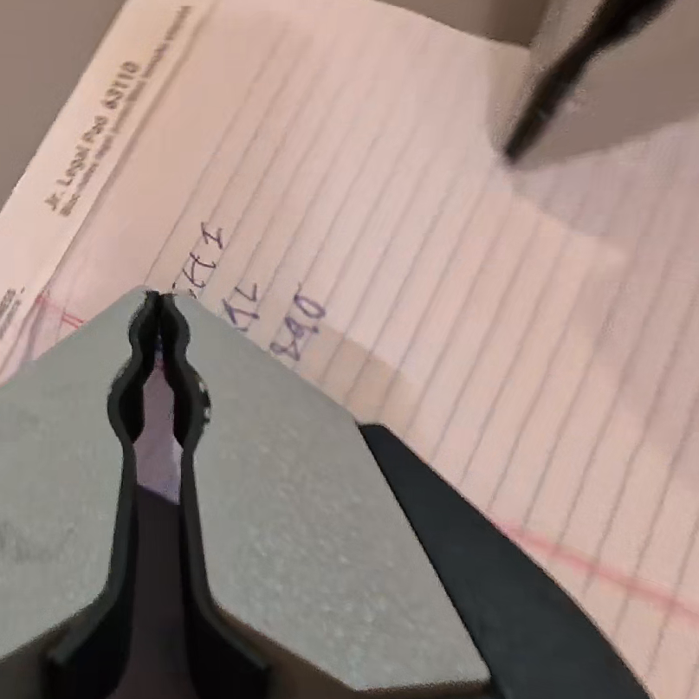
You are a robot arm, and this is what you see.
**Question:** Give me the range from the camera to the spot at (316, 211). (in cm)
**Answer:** 16.3 centimeters

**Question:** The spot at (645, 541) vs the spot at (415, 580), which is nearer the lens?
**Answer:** the spot at (415, 580)

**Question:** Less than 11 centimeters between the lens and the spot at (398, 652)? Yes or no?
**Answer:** yes

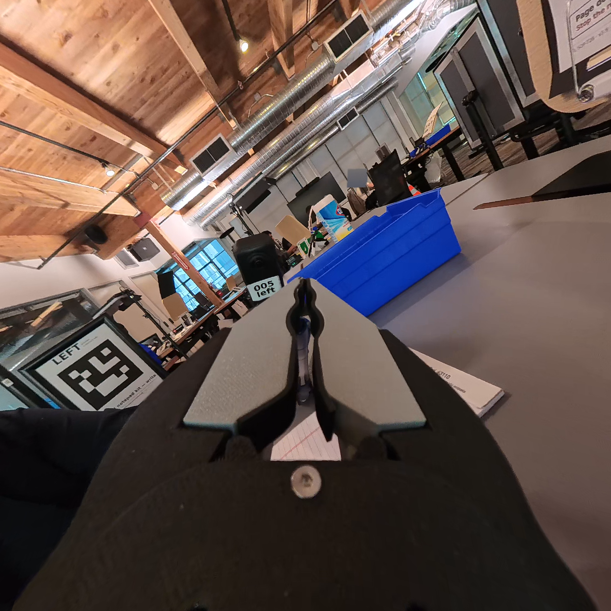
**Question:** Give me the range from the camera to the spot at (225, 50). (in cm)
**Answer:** 332.8 centimeters

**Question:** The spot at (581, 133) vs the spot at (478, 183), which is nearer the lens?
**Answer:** the spot at (478, 183)

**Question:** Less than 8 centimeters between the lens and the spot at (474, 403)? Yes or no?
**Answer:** no

